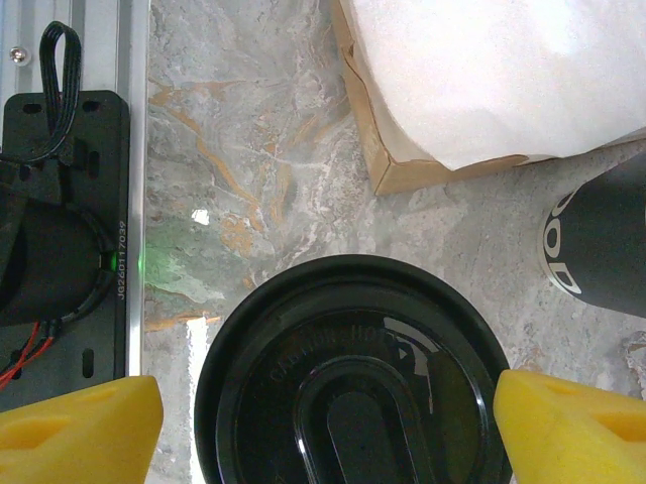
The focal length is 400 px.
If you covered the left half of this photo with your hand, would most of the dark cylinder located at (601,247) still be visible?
yes
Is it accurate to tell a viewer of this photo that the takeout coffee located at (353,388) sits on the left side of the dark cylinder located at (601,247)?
yes
